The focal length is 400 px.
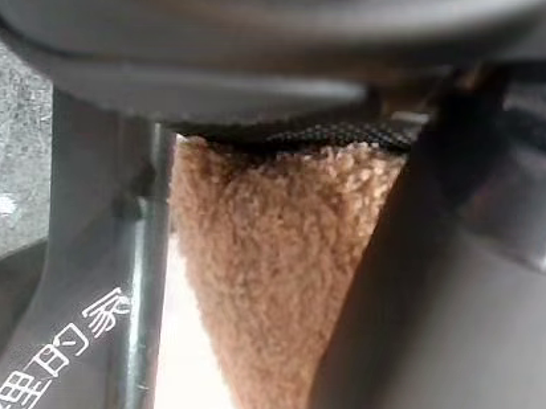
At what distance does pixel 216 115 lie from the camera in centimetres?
6.6

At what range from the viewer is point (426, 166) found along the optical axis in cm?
6.4

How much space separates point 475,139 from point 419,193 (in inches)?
0.47

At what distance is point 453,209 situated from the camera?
0.194ft

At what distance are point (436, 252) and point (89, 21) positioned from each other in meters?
0.056

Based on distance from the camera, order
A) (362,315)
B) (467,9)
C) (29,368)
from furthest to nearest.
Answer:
(29,368) > (362,315) > (467,9)

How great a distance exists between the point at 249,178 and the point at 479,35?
58mm

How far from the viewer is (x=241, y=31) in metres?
0.051

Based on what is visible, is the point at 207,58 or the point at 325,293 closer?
the point at 207,58

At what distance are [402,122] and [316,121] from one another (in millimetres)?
14

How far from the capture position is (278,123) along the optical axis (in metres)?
0.072

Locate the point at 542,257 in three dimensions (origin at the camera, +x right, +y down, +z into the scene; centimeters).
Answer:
(3.8, 0.7, 5.3)

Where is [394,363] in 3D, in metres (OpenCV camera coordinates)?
(0.021, 0.027, 0.065)

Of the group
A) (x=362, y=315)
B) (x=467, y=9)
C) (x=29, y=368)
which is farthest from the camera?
(x=29, y=368)

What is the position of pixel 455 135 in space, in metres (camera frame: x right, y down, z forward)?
(0.028, -0.010, 0.060)

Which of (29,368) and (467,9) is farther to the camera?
(29,368)

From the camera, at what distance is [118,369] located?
273 mm

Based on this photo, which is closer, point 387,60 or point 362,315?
point 387,60

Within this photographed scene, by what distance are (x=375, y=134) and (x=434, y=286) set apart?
3.0 centimetres

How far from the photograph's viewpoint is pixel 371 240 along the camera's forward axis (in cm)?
7.6

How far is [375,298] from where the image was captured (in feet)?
0.231

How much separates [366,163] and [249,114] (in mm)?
31

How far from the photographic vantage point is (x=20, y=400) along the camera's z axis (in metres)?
0.225
